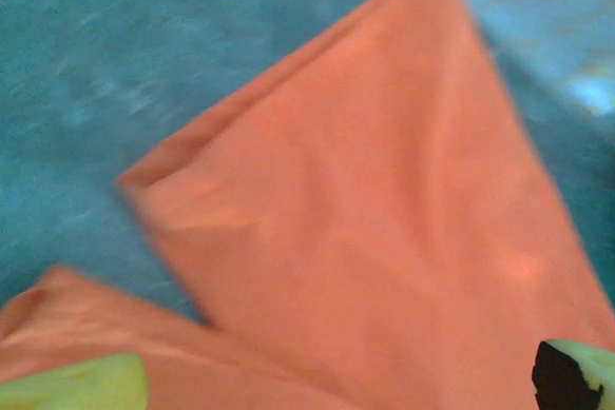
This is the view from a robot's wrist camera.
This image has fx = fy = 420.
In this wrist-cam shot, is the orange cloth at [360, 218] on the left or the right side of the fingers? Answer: Right.
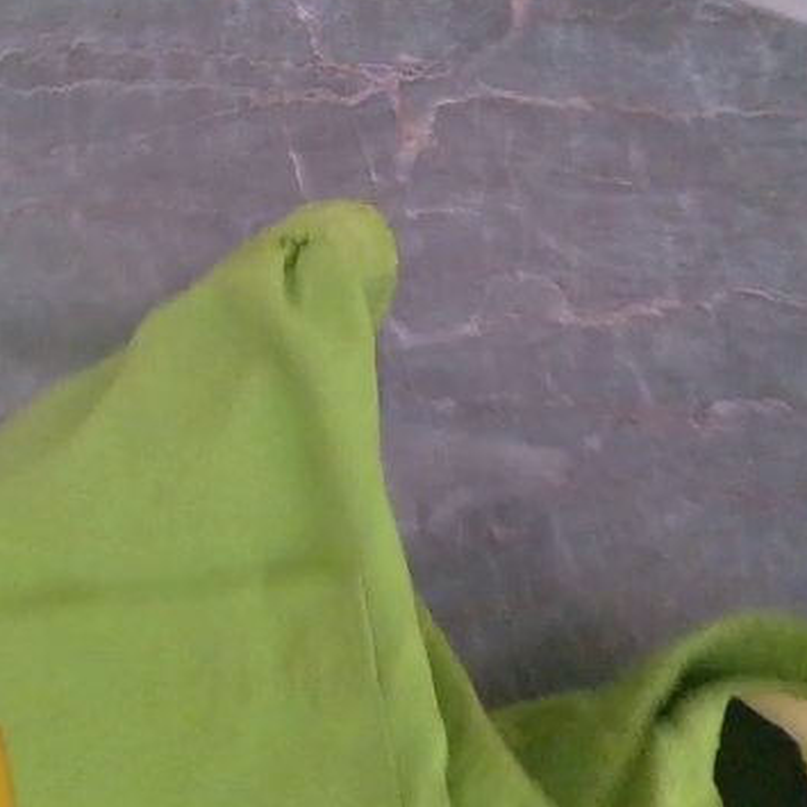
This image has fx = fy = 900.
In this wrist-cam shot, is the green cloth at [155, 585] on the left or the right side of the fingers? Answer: Left.
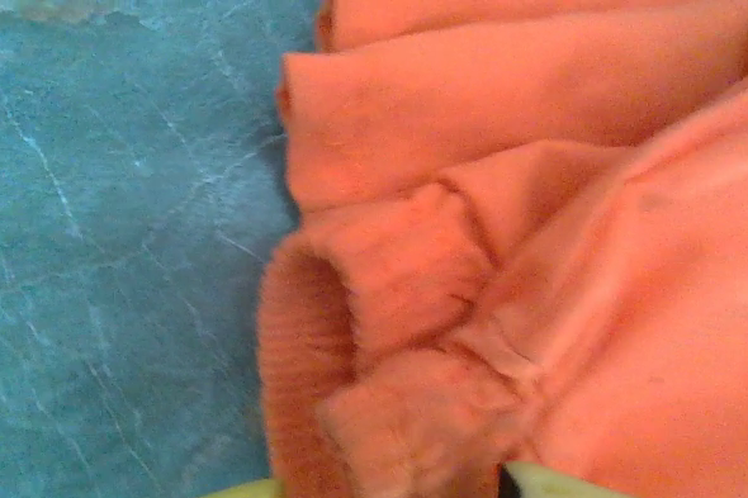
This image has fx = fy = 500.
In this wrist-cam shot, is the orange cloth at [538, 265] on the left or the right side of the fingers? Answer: Right.
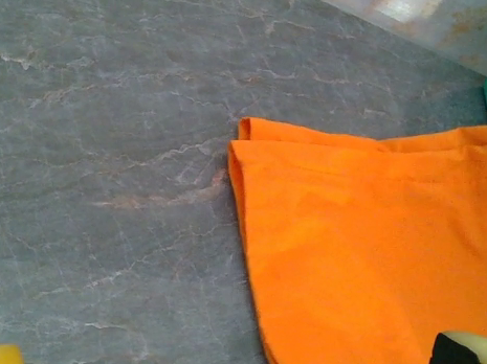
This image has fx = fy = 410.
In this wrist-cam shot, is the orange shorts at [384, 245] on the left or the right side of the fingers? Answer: Right.
